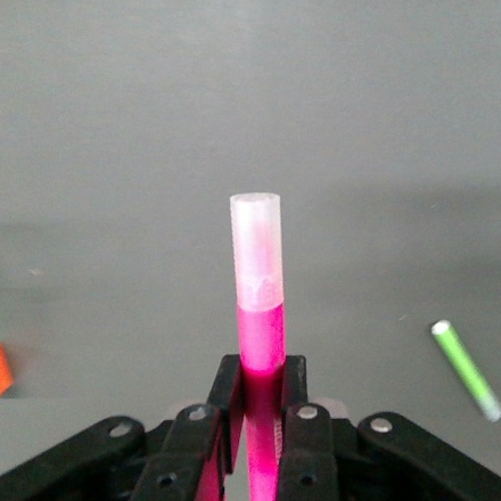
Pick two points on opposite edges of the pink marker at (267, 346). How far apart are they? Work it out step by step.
Actual span: about 1.4 cm
Edge pixels: (240, 348), (284, 346)
Span in the image = sqrt((284 - 240)^2 + (348 - 346)^2) = 44 px
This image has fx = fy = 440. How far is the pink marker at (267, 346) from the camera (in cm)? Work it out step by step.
Depth = focal length * actual span / span in the image = 440 * 1.4 / 44 = 14.0 cm
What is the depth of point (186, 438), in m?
0.107
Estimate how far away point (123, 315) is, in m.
0.491
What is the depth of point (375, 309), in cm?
46.2
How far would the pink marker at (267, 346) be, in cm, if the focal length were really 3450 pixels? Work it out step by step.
Depth = focal length * actual span / span in the image = 3450 * 1.4 / 44 = 109.8 cm
